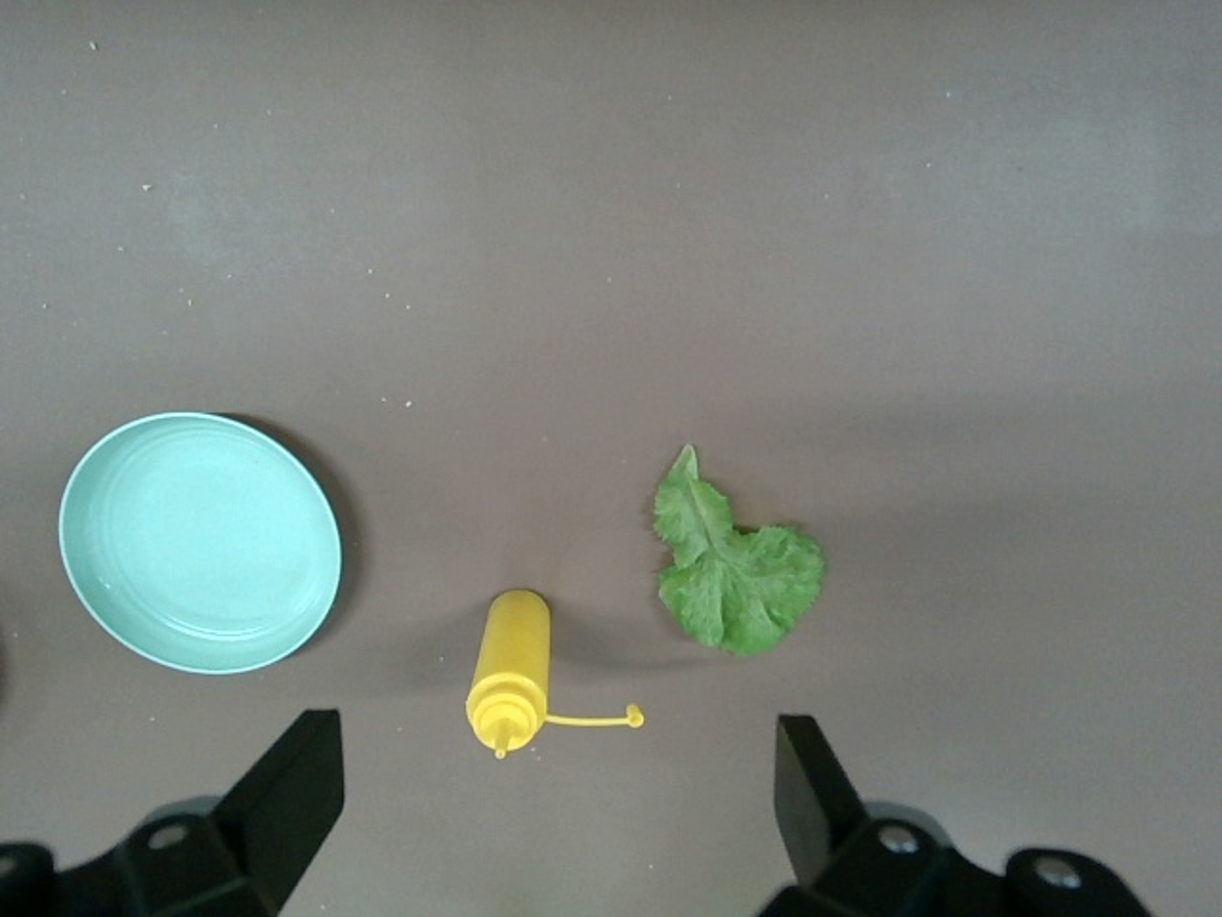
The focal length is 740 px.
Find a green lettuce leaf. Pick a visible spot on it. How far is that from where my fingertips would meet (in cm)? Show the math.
Where the fingertips would meet: at (567, 730), depth ~ 16.4 cm
Green lettuce leaf: at (736, 587), depth ~ 56.1 cm
Ahead = object depth - fingertip depth = 56.1 - 16.4 = 39.7 cm
Right of the fingertips ~ 10.2 cm
Down from the fingertips ~ 3.6 cm
Straight-line distance = sqrt(ahead**2 + right**2 + down**2) = sqrt(39.7**2 + 10.2**2 + 3.6**2) = 41.1 cm
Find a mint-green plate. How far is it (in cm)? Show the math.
Pixel: (197, 533)
Edge pixels: (98, 442), (300, 644)
Span in the image = sqrt((300 - 98)**2 + (644 - 442)**2) = 286 px
True span ~ 20.0 cm
Distance = focal length * true span / span in the image = 740 * 20.0 / 286 = 51.7 cm
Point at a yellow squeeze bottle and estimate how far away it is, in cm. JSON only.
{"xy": [506, 702], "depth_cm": 43.1}
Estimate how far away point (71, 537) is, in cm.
52.8
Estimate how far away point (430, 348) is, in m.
0.52
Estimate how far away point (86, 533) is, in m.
0.54
